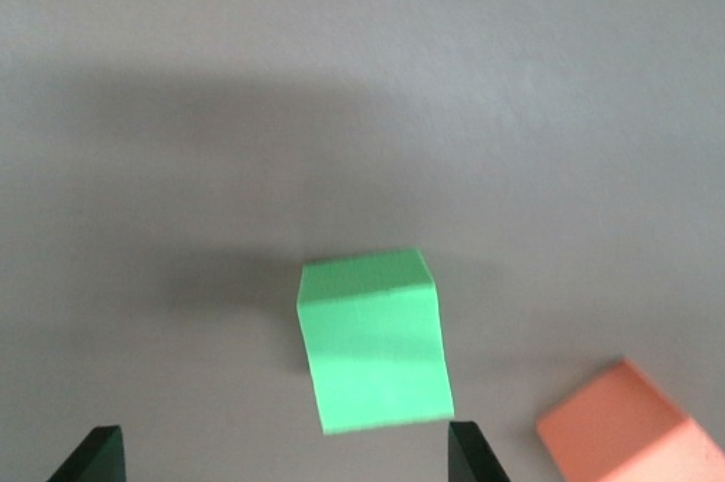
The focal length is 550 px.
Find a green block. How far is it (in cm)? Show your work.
Position in the image: (373, 339)
Edges: (360, 255), (385, 426)
Size in the image = sqrt((385 - 360)^2 + (426 - 255)^2) = 173 px
Real size ≈ 8.2 cm
Distance = focal length * real size / size in the image = 550 * 8.2 / 173 = 26.1 cm
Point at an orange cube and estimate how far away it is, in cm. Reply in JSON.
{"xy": [646, 451], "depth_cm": 24.2}
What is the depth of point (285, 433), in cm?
31.0
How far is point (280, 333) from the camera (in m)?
0.295
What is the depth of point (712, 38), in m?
0.251
